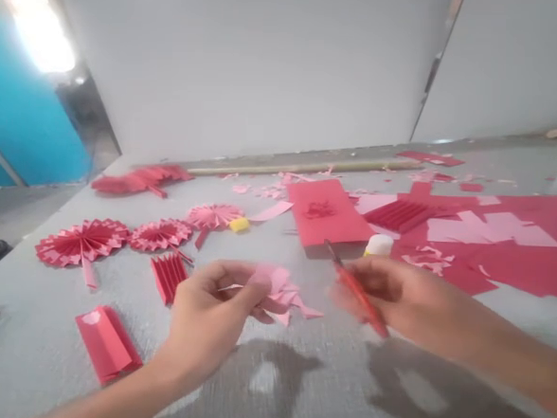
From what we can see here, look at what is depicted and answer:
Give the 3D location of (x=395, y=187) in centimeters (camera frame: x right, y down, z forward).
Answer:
(23.0, -5.5, 67.2)

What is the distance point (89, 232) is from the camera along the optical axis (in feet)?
1.589

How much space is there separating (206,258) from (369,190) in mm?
394

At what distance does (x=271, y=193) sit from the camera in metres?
0.644

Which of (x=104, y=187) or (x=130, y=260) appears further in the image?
(x=104, y=187)

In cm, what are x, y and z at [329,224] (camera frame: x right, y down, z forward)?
(7.6, 3.3, 48.9)

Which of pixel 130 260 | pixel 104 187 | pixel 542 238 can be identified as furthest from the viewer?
pixel 104 187

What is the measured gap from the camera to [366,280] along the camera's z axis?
0.270 metres

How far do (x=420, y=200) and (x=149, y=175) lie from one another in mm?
604

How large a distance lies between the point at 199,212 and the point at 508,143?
2.828 feet

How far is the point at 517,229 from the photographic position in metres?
0.508

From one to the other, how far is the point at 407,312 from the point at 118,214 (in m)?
0.534

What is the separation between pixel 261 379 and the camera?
0.255m

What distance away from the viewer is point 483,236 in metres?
0.487

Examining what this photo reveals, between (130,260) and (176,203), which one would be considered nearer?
(130,260)

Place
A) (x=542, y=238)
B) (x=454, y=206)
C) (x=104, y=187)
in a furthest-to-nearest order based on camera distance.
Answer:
(x=104, y=187) > (x=454, y=206) > (x=542, y=238)

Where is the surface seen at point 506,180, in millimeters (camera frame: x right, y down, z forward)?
(445, -68, 701)

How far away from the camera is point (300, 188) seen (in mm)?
664

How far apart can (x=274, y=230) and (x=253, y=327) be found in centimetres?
23.0

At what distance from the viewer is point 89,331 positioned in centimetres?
28.5

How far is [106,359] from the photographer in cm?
25.4

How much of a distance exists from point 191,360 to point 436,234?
431 mm
